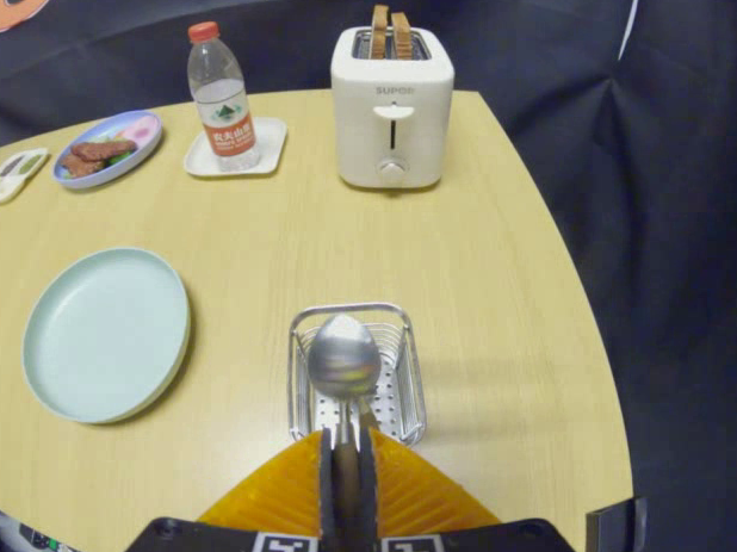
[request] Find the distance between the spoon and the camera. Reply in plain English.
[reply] Looks like 174 millimetres.
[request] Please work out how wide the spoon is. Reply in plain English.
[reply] Roughly 37 millimetres.
